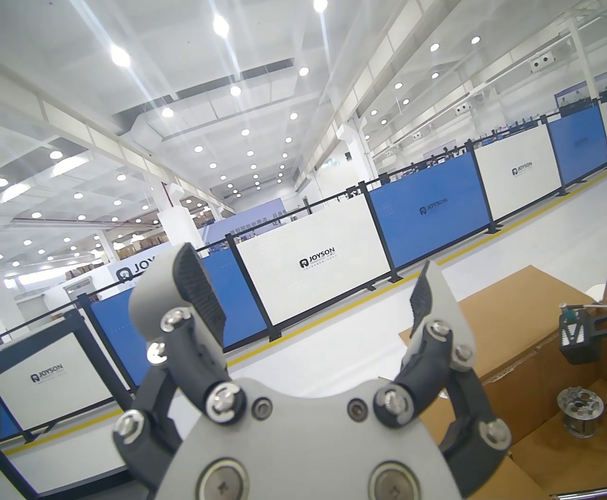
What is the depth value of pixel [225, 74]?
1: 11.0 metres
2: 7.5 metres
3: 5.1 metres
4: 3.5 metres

2: 7.5 metres

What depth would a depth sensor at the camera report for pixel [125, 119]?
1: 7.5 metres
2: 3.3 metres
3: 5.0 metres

1: 7.5 metres

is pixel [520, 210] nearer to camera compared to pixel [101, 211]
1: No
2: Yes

2: Yes

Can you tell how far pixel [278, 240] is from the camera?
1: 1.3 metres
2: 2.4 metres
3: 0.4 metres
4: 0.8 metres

2: 2.4 metres

